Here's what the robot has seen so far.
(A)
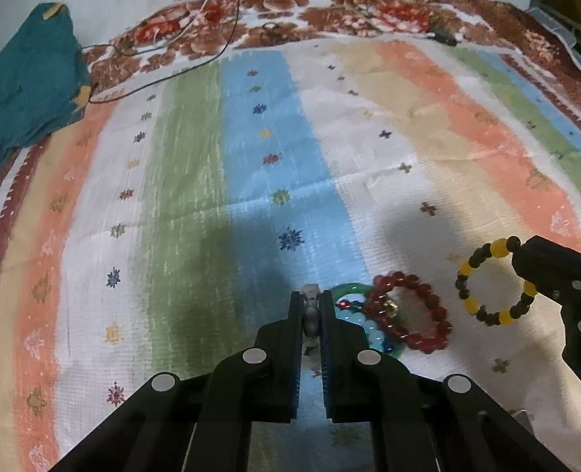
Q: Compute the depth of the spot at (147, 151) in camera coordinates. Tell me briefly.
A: 362 millimeters, roughly.
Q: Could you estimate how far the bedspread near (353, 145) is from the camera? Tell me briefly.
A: Estimated at 329 millimeters.
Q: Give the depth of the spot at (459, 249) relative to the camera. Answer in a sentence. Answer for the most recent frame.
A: It's roughly 245 millimeters from the lens.
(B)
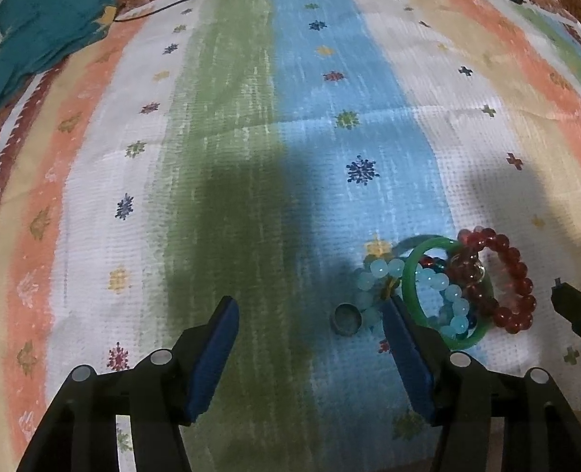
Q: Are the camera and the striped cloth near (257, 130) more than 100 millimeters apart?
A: yes
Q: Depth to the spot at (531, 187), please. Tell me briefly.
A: 181 millimeters or so.
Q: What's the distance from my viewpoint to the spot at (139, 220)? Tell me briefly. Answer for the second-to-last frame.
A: Roughly 296 millimeters from the viewpoint.
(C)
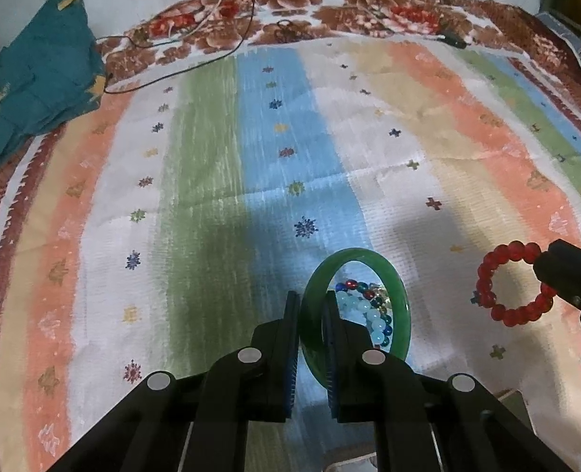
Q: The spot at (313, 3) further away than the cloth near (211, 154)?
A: yes
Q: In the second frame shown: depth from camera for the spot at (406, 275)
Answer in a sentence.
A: I'd estimate 156 millimeters.
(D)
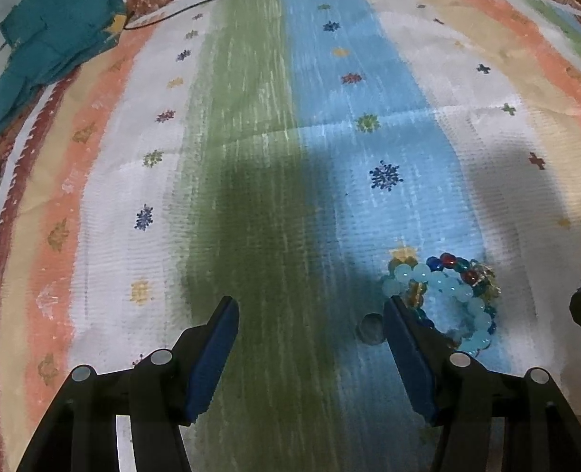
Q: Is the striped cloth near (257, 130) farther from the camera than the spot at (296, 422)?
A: yes
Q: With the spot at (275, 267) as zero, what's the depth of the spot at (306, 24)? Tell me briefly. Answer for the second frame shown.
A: 106 millimeters more distance.
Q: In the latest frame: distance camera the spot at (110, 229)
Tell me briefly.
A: Depth: 217 millimeters.
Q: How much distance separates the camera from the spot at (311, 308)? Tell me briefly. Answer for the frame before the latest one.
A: Depth: 116 millimeters.
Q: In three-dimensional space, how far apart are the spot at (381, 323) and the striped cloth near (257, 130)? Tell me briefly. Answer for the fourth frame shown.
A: About 176 millimeters apart.
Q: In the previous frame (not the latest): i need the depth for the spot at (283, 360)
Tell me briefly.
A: Approximately 78 millimeters.
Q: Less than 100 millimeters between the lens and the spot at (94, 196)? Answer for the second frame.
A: no
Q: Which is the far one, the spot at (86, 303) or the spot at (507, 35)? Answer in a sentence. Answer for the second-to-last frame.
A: The spot at (507, 35) is the more distant one.
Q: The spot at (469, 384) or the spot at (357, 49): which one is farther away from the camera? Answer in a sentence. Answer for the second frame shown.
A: I think the spot at (357, 49).
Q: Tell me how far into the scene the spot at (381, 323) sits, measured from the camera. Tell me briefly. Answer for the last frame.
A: Close to 160 millimeters.
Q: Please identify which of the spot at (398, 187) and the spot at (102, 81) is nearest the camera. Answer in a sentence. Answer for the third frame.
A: It looks like the spot at (398, 187) is nearer.
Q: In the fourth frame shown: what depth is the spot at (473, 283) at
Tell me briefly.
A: 158 millimeters, roughly.
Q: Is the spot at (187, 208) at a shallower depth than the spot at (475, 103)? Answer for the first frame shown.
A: yes
